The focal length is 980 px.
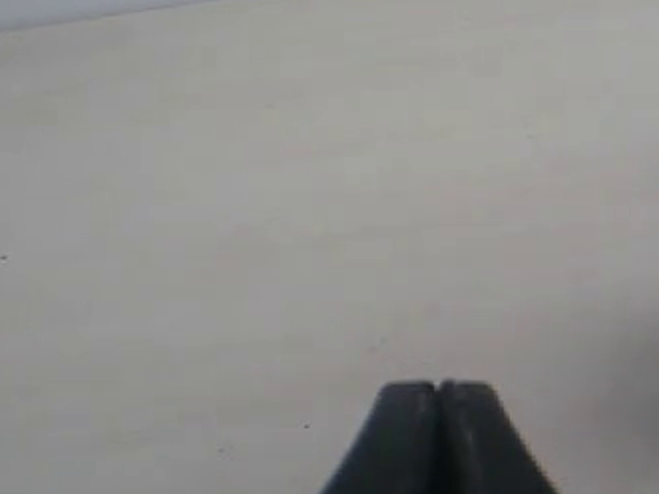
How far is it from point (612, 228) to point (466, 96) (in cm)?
13.7

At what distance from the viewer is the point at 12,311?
0.445m

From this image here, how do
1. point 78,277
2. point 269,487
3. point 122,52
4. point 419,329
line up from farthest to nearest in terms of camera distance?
1. point 122,52
2. point 78,277
3. point 419,329
4. point 269,487

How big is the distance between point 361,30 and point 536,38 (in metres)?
0.111

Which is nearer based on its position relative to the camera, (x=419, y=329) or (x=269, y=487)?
(x=269, y=487)

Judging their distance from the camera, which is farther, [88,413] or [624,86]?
[624,86]

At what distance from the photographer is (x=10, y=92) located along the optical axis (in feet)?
2.021

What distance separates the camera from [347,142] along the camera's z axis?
0.502 meters

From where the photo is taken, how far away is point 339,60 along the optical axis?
0.573m

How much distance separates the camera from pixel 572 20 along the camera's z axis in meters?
0.561

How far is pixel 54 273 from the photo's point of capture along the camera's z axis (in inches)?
18.16

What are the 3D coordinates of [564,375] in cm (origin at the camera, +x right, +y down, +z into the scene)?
(8.5, 4.7, 35.1)

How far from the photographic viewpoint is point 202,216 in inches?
18.68

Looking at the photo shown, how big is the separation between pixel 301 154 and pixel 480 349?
17.3cm

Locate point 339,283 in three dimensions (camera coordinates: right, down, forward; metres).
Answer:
(0.004, 0.015, 0.416)

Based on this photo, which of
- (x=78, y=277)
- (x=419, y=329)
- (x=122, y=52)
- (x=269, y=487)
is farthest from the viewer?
(x=122, y=52)

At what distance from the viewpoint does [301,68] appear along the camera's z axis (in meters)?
0.573

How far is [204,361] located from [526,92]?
22.7cm

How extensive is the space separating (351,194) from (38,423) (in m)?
0.167

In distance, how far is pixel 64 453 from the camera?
1.226 ft

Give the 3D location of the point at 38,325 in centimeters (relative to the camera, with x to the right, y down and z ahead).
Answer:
(-12.1, 3.3, 43.4)

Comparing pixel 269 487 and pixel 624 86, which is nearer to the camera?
pixel 269 487

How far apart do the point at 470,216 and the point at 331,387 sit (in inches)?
4.36
